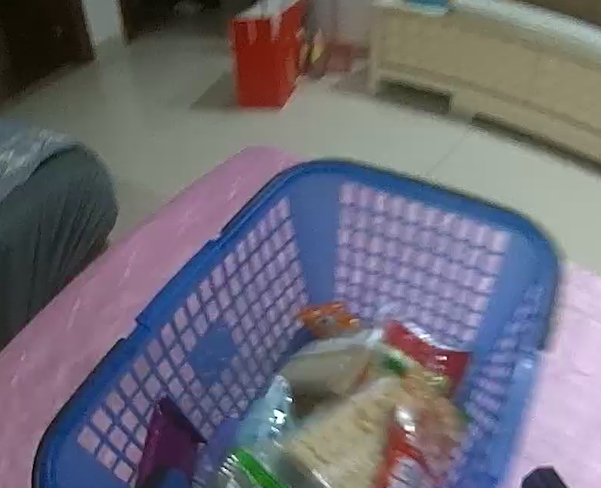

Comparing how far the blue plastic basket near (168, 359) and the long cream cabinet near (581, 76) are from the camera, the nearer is the blue plastic basket.
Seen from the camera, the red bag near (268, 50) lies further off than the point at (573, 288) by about 1.12 m.
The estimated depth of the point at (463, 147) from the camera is 1.40 m.
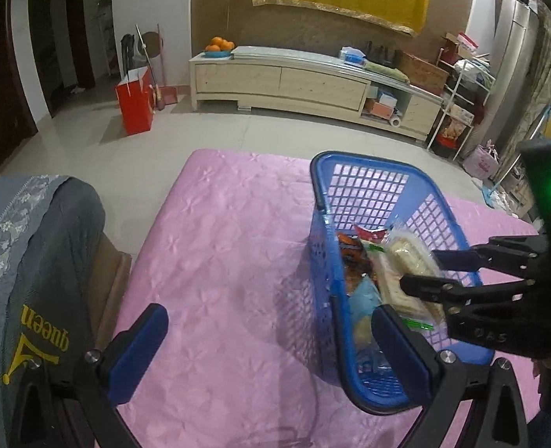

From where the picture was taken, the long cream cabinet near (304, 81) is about 1.29 m away.
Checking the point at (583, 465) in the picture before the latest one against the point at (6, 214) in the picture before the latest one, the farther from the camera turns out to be the point at (6, 214) in the picture before the latest one.
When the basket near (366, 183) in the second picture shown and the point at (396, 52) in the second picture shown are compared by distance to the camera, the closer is the basket near (366, 183) in the second picture shown.
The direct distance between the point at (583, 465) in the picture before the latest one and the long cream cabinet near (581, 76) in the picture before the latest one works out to 1.33 m.
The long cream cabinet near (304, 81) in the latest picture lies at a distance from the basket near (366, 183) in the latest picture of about 1.29 m.
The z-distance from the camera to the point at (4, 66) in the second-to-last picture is 2.95 m.
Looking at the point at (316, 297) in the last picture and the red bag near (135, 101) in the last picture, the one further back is the red bag near (135, 101) in the last picture.
